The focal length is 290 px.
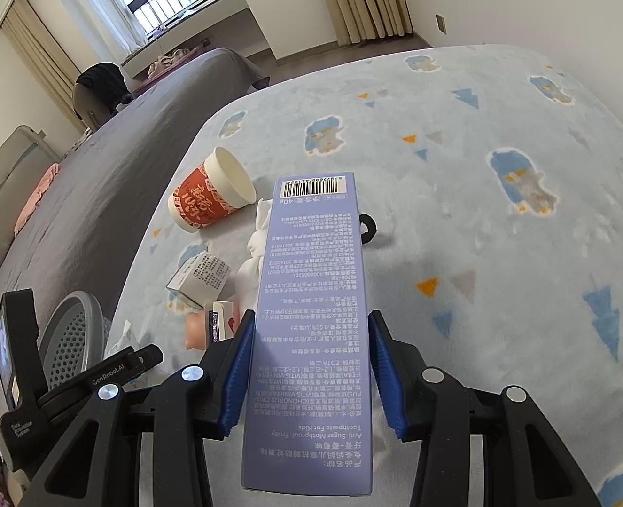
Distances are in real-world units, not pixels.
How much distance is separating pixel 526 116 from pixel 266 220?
32.0 centimetres

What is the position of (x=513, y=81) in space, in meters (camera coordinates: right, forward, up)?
(0.288, 0.282, 0.246)

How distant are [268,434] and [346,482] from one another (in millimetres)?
31

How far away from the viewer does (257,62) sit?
220.4 centimetres

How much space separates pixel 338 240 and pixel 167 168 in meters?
0.803

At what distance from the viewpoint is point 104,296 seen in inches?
20.80

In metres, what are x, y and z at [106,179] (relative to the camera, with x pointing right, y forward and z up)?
(-0.534, 0.596, 0.193)

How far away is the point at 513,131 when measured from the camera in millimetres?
236

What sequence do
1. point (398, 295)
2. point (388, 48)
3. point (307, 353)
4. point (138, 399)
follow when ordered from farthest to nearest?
point (388, 48) → point (398, 295) → point (307, 353) → point (138, 399)

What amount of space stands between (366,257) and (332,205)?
96 mm

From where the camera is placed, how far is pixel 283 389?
9.1 centimetres

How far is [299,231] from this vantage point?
130mm

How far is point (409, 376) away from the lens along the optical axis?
0.076m

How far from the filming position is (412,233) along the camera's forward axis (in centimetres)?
22.1

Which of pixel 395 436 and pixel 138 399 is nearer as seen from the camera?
pixel 138 399

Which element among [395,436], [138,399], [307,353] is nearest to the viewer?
[138,399]

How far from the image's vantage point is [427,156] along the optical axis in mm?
258

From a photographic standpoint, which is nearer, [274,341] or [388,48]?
[274,341]

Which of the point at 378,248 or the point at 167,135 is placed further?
the point at 167,135

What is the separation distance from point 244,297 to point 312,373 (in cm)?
13.8

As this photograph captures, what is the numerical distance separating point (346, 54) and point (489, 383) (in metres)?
2.040

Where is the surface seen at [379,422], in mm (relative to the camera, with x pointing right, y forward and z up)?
(43, 155, -105)

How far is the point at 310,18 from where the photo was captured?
1.572 metres
